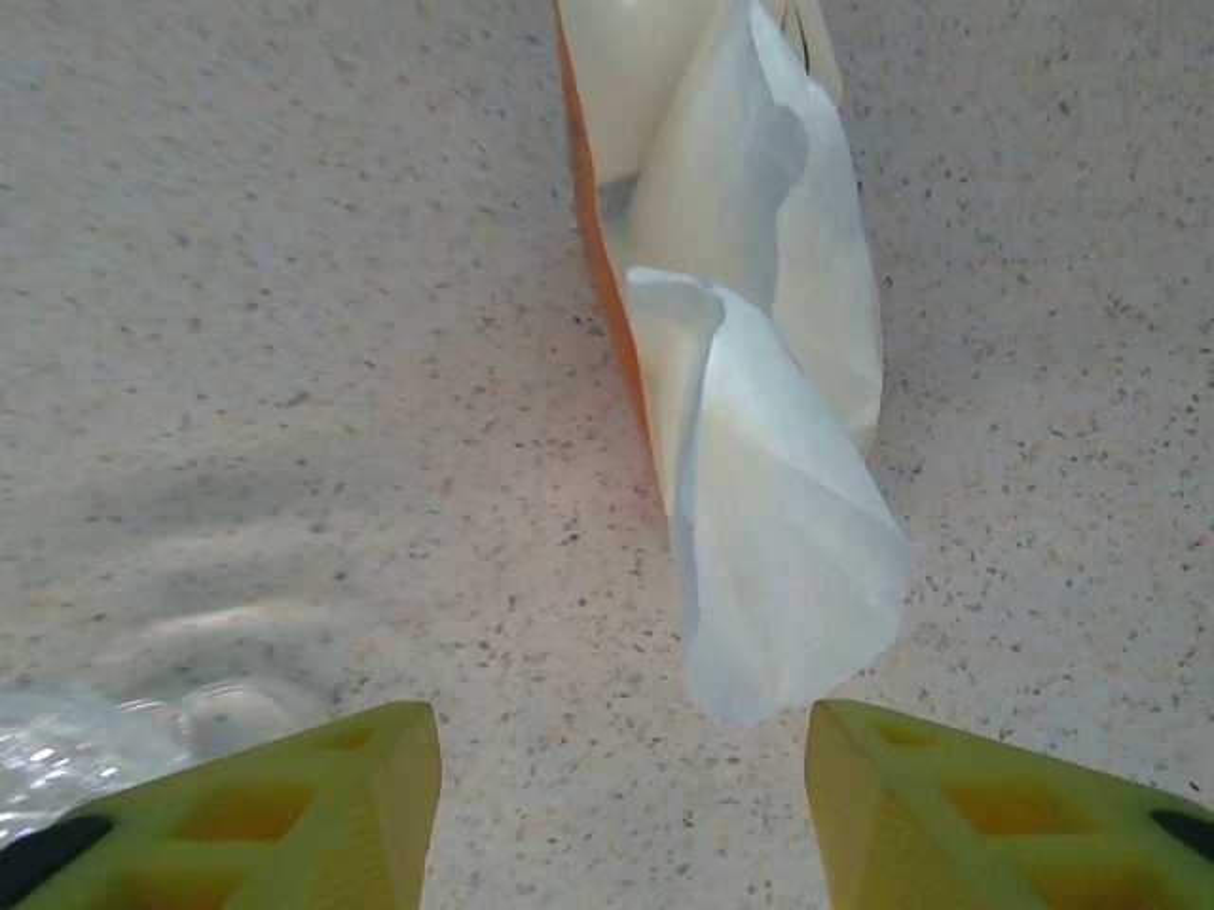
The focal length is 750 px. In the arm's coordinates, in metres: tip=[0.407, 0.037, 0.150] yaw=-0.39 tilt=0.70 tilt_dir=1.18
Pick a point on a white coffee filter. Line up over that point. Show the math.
White coffee filter: at (778, 514)
Spot straight below the gripper: (620, 685)
Error right in the picture: about 0.032 m
Error up in the picture: about 0.037 m
Picture right, in the arm's axes = (cos(yaw), sin(yaw)) = (cos(-0.39), sin(-0.39)) = (0.925, -0.380)
Picture up, in the arm's axes = (-sin(yaw), cos(yaw)) = (0.380, 0.925)
Move = error right * picture right + error up * picture up = 0.032 * (0.925, -0.380) + 0.037 * (0.380, 0.925) = (0.044, 0.022) m
New position = tip + move = (0.407, 0.037) + (0.044, 0.022) = (0.451, 0.059) m
Length of the move = sqrt(0.044^2 + 0.022^2) = 0.049 m
Lined up already (within 0.02 m)? 0.049 >= 0.02, so no
